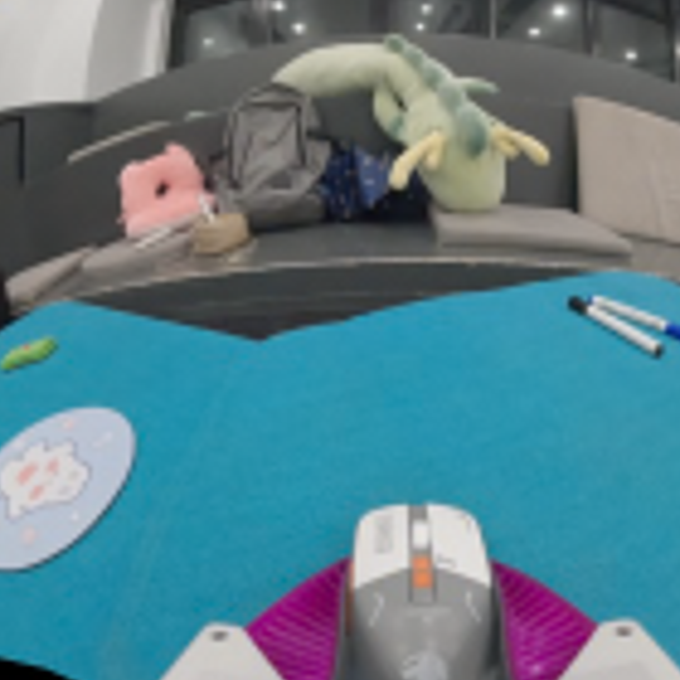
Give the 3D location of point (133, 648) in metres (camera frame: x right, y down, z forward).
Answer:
(-0.114, 0.141, 0.148)

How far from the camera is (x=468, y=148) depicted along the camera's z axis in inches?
34.44

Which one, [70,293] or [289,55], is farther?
[289,55]

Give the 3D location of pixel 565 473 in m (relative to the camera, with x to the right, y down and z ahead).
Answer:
(0.143, 0.083, 0.235)

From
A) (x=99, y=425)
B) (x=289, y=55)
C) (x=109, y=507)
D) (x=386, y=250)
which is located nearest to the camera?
(x=109, y=507)

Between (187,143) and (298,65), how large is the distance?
17.85 inches

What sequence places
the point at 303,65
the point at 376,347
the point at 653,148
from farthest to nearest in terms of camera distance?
the point at 303,65, the point at 653,148, the point at 376,347

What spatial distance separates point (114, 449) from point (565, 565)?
32.9 centimetres

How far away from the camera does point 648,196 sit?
1.044m

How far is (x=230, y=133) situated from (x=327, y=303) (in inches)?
26.35

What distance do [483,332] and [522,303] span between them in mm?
118

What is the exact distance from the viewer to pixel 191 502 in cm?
24.4

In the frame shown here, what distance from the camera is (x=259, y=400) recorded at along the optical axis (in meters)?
0.349

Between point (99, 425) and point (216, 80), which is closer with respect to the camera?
point (99, 425)

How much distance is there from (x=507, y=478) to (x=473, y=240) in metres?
0.682

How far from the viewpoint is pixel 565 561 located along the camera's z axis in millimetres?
176

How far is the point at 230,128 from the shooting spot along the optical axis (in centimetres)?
107.3

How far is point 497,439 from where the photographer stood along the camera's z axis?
273 millimetres

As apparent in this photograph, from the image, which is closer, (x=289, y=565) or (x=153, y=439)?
(x=289, y=565)

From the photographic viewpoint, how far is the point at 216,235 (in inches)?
37.64

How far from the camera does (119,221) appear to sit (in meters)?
1.355

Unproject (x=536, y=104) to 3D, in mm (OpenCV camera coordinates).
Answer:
(561, -774, 1085)

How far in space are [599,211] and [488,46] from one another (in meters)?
1.013
